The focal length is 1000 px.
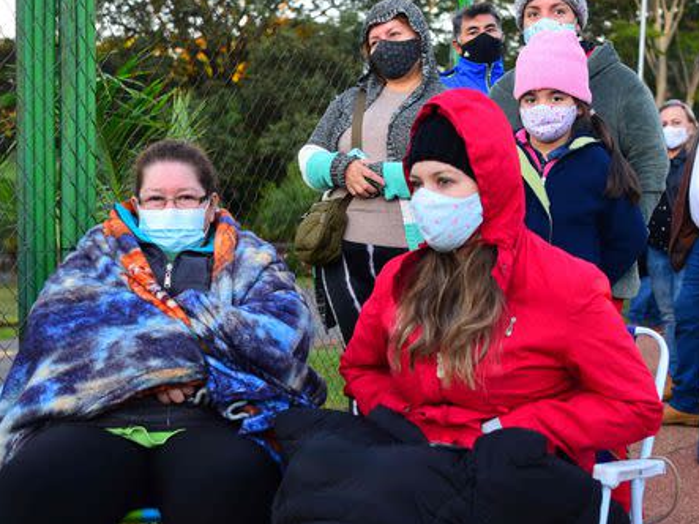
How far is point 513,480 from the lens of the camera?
205cm

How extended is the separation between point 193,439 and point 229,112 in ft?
8.32

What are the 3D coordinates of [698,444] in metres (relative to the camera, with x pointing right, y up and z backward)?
(1.94, -1.01, -5.46)

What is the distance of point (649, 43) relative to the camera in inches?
1047

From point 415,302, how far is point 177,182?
0.95 metres

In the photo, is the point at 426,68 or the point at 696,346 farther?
the point at 696,346

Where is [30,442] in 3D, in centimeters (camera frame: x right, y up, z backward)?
(-86, -49, -269)

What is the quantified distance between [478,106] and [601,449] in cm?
94

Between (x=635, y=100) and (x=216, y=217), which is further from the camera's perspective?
(x=635, y=100)

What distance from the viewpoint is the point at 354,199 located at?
3.84 meters

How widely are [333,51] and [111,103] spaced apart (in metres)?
1.77

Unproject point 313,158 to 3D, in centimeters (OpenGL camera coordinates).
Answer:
(-14, 40, -391)

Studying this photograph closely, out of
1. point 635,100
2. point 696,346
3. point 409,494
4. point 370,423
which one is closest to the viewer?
point 409,494

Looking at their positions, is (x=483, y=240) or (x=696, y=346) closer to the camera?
(x=483, y=240)

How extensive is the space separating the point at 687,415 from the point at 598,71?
9.22 ft

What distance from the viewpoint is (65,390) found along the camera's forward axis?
2784mm

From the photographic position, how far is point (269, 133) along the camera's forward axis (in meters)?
5.33

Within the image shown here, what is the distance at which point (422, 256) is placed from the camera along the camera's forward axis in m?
2.74

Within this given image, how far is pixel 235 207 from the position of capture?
4958 millimetres

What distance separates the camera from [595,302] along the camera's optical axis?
2507 millimetres

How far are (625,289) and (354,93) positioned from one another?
131 centimetres

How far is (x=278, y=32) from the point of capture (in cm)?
567

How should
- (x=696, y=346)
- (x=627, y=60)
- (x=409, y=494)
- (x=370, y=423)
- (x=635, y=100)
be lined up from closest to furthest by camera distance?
1. (x=409, y=494)
2. (x=370, y=423)
3. (x=635, y=100)
4. (x=696, y=346)
5. (x=627, y=60)
